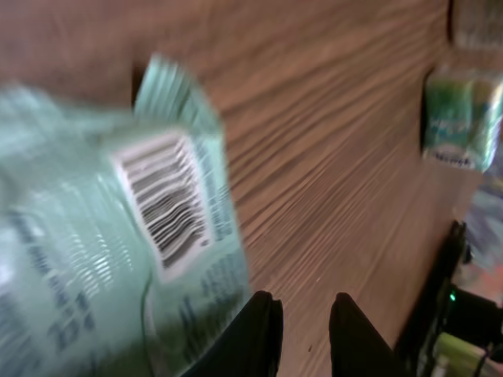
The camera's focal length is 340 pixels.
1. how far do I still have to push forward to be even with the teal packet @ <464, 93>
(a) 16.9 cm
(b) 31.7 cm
(a) 16.9 cm
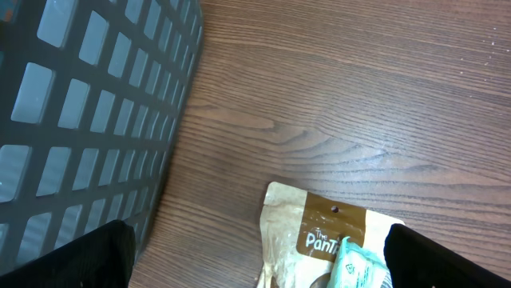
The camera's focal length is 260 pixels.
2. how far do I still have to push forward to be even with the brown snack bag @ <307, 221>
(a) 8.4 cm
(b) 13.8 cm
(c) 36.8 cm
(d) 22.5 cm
(b) 13.8 cm
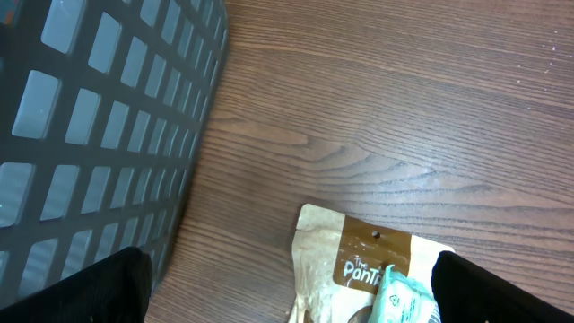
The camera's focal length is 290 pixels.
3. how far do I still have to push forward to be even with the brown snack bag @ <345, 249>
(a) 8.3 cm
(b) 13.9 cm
(b) 13.9 cm
